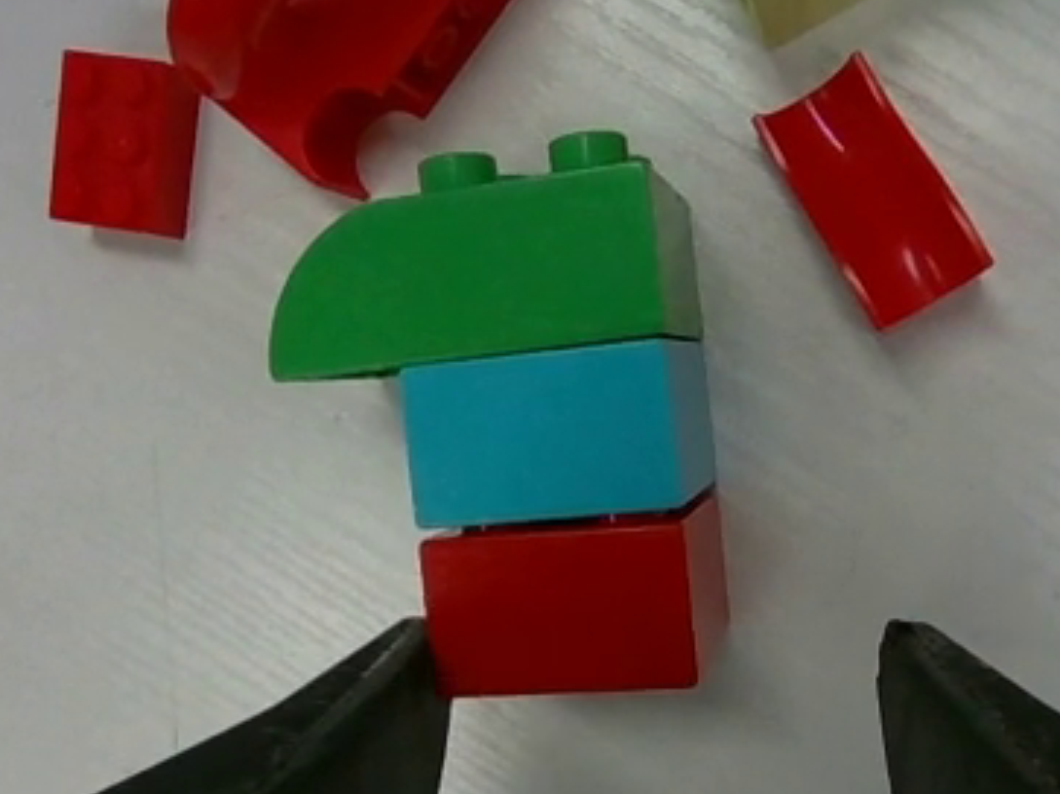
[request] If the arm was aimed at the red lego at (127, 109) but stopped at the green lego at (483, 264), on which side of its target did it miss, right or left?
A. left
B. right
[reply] B. right
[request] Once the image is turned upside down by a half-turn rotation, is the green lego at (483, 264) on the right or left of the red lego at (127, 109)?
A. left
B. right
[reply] A. left
